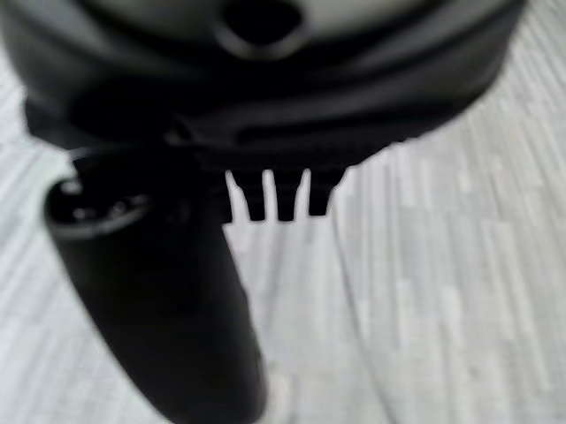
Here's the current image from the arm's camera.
### Between the surface at (x=161, y=332) and the surface at (x=248, y=370), which is nearer the lens?
the surface at (x=161, y=332)

### What's the distance to the surface at (x=98, y=293) from the camera position?
54 mm

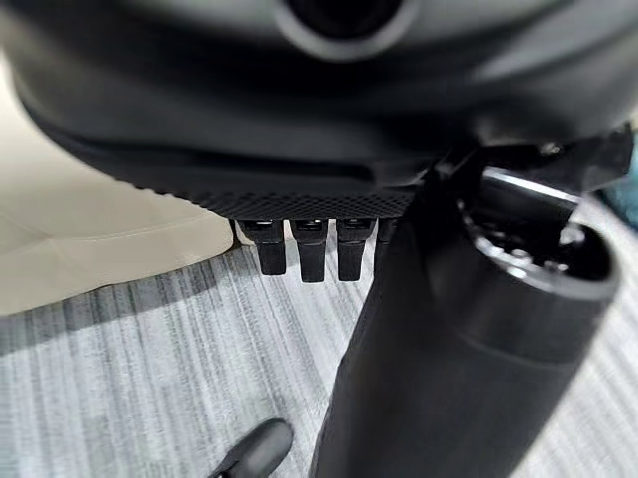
### Between the surface at (x=234, y=435) and the surface at (x=459, y=409), which is nearer the lens?
the surface at (x=459, y=409)

### What's the distance to the surface at (x=160, y=426) from the camera position?
566 mm

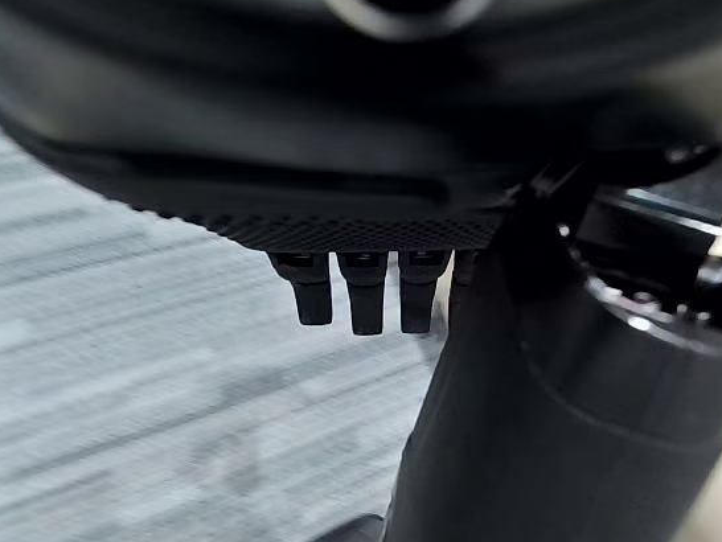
### Between the surface at (x=28, y=534) and the surface at (x=606, y=254), which is nearer the lens?
the surface at (x=606, y=254)

### What's the distance to the surface at (x=225, y=386) from the camera position?
632 mm

